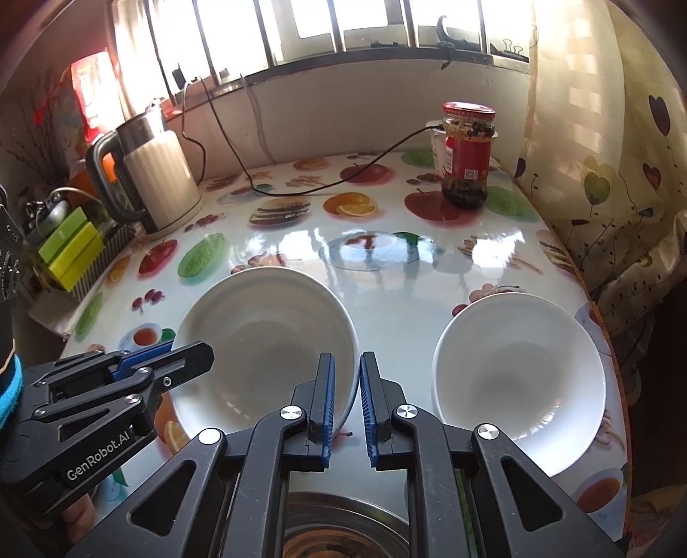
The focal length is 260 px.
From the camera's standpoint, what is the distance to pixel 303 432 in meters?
0.072

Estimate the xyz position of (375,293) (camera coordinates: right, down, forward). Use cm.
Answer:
(3.0, 0.3, 23.8)

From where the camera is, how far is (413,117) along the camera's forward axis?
16.50 inches

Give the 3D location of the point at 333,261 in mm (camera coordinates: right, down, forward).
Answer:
(-10, -31, 277)

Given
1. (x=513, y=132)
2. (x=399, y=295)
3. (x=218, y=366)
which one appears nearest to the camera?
(x=218, y=366)

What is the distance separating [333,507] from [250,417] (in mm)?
73

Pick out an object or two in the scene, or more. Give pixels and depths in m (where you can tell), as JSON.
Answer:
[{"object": "steel bowl", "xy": [344, 528]}, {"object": "white bowl", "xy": [266, 339], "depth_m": 0.156}]

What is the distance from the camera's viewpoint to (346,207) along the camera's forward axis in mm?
349

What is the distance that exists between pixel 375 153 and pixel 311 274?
355 mm

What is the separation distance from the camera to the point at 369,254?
0.275 metres

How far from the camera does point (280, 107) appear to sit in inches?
17.20

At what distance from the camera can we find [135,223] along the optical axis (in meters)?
0.474

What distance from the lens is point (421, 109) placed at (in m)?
0.403

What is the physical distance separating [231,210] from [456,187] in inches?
14.06

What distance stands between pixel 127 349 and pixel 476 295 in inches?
15.44

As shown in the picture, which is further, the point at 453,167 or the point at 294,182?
the point at 294,182

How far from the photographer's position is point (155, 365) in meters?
0.104

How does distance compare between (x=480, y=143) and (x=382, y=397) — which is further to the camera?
(x=480, y=143)
